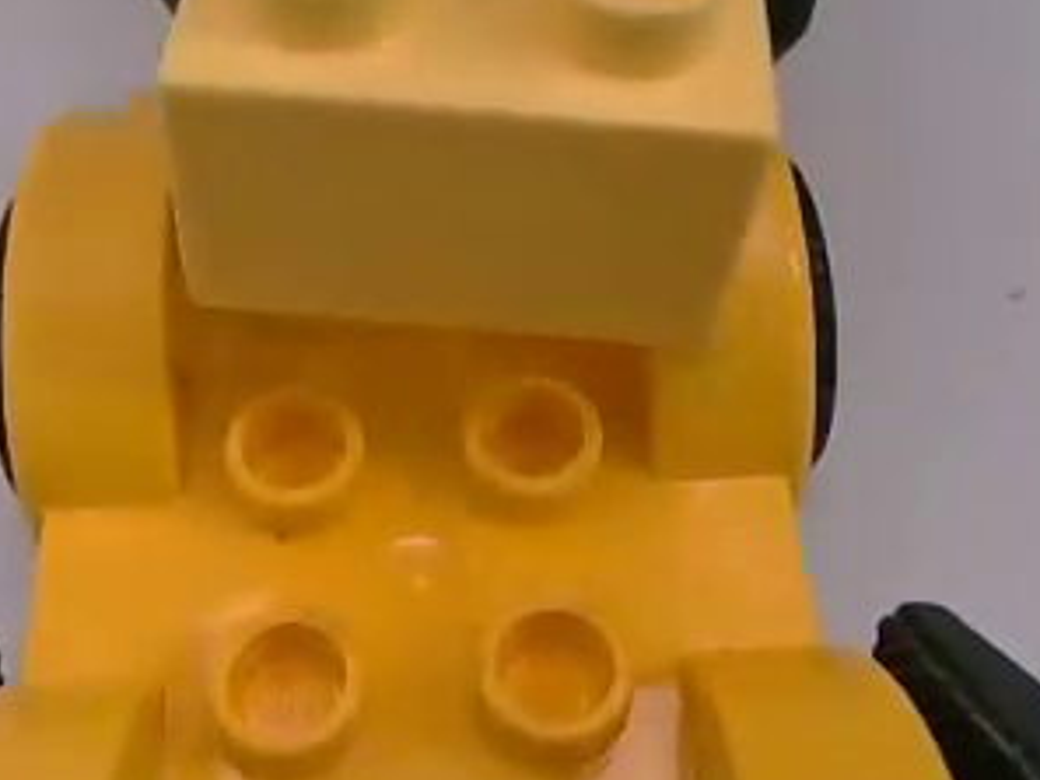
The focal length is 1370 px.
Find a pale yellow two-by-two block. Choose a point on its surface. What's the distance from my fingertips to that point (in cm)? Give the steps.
Where the fingertips would meet: at (446, 690), depth ≈ 9.5 cm
Pale yellow two-by-two block: at (470, 166), depth ≈ 7.5 cm
Forward = object depth − fingertip depth = 7.5 − 9.5 = -2.0 cm
Right of the fingertips ≈ 0.1 cm
Down from the fingertips ≈ -3.6 cm
Total distance = √(forward² + right² + down²) = √((-2.0)² + 0.1² + (-3.6)²) = 4.1 cm
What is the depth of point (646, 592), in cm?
9.0
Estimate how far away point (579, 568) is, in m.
0.091
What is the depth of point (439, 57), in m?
0.074
